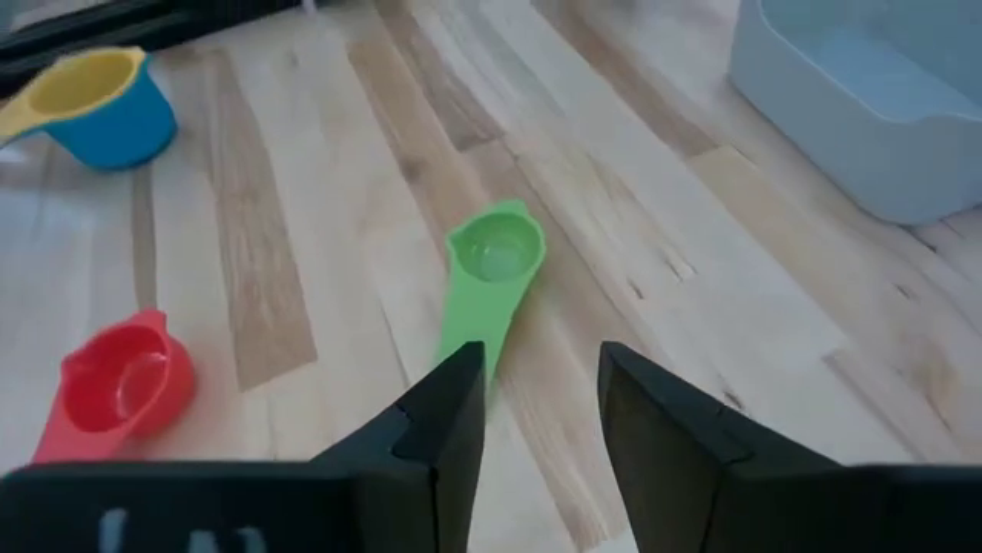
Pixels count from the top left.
Question: If a horizontal line sweeps up the photo from its bottom edge, which would it touch first, the small green plastic measuring cup seen at x=496, y=245 or the light blue cup seen at x=103, y=112?
Answer: the small green plastic measuring cup

Question: If you cut the photo vertically between the small green plastic measuring cup seen at x=496, y=245 and the light blue cup seen at x=103, y=112, would the light blue cup seen at x=103, y=112 be on the right-hand piece?
Answer: no

Question: If you packed items into a bag while scanning the picture left to right, would the light blue cup seen at x=103, y=112 go in after the small green plastic measuring cup seen at x=496, y=245?
Answer: no

Question: Turn the image a quarter turn anticlockwise: which of the light blue cup seen at x=103, y=112 or the small green plastic measuring cup seen at x=496, y=245 is then nearer the left-hand edge?
Answer: the light blue cup

